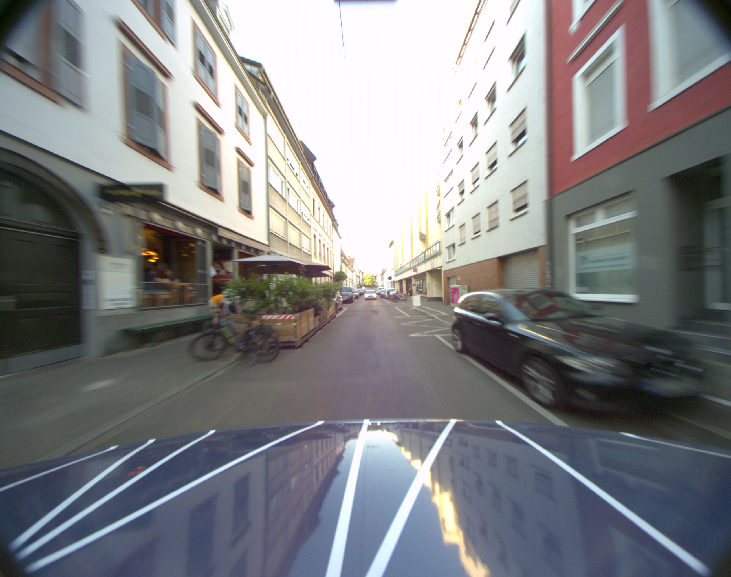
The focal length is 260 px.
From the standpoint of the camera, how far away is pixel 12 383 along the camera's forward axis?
168 inches

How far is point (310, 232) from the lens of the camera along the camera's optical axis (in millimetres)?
24761

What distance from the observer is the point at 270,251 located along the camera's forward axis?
1461 cm

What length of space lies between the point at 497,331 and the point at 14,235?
8.09 m

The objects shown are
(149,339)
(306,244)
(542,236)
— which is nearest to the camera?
(149,339)

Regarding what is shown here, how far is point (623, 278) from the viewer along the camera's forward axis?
6487 mm

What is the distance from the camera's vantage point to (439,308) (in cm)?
1827

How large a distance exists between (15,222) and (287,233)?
1285 cm

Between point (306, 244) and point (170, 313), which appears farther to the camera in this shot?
point (306, 244)

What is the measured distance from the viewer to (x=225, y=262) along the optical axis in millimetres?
10723

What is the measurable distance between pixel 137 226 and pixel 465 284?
15232 mm

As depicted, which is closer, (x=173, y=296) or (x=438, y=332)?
(x=173, y=296)

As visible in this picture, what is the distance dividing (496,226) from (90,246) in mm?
13622

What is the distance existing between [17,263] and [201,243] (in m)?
4.44

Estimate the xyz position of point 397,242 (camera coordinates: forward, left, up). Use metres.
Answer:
(54.03, -6.43, 10.32)

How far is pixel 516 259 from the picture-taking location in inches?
431

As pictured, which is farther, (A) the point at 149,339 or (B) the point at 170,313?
(B) the point at 170,313

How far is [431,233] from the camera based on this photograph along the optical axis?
86.0 ft

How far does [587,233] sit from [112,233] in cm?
1172

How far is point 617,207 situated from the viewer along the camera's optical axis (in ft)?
20.1

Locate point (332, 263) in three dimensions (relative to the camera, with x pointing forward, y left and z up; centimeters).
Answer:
(3930, 528, 434)

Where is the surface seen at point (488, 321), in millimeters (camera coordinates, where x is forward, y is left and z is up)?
(4980, -2353, -577)

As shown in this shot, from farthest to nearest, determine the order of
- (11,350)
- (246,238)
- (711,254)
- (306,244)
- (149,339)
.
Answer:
1. (306,244)
2. (246,238)
3. (149,339)
4. (711,254)
5. (11,350)
